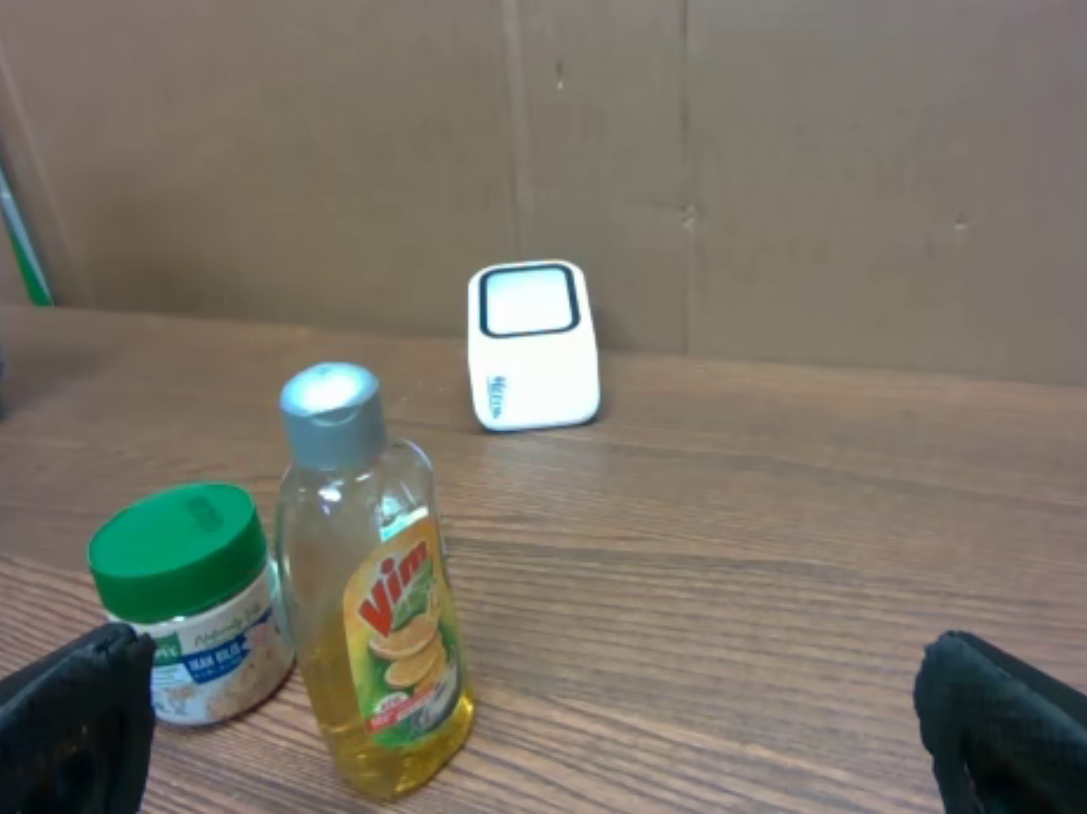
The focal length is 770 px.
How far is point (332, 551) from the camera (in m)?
0.245
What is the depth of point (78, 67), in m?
0.802
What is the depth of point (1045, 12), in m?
0.464
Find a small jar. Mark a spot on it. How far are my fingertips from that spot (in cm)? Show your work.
Where the fingertips would meet: pixel (554, 667), depth ≈ 9.5 cm
Small jar: pixel (182, 570), depth ≈ 29.2 cm
Ahead = object depth - fingertip depth = 29.2 - 9.5 = 19.7 cm
Right of the fingertips ≈ -14.3 cm
Down from the fingertips ≈ 3.6 cm
Total distance = sqrt(ahead^2 + right^2 + down^2) = sqrt(19.7^2 + (-14.3)^2 + 3.6^2) = 24.6 cm
